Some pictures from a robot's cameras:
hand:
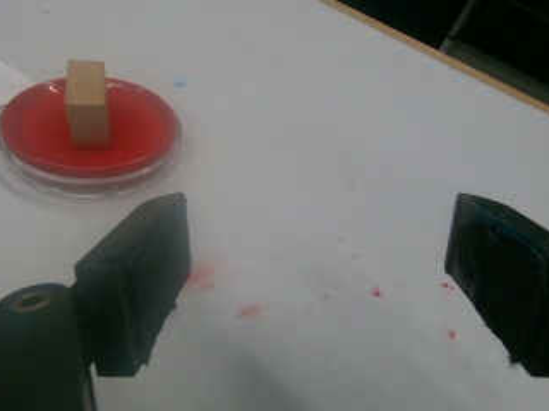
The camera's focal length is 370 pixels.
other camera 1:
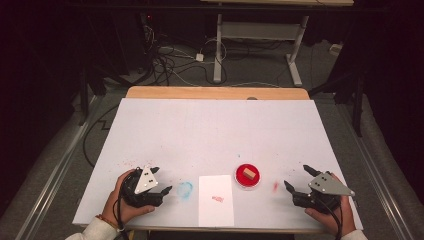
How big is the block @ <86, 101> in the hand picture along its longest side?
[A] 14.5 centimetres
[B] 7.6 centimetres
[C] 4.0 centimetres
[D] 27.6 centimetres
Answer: C
